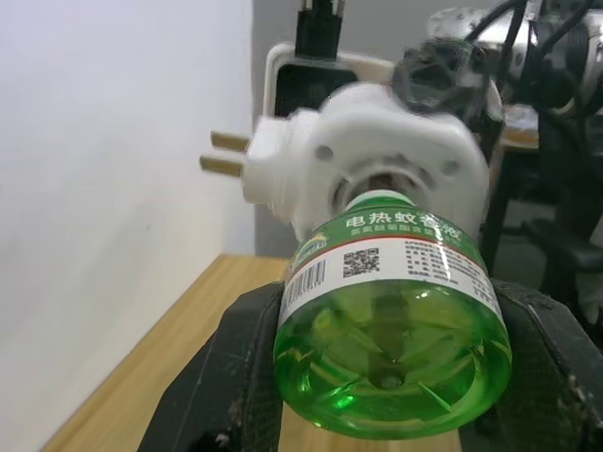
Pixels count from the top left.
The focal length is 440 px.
Does the green liquid bottle surpass 7.7 cm in width?

No

From the camera, how far is the green liquid bottle?

8 cm.

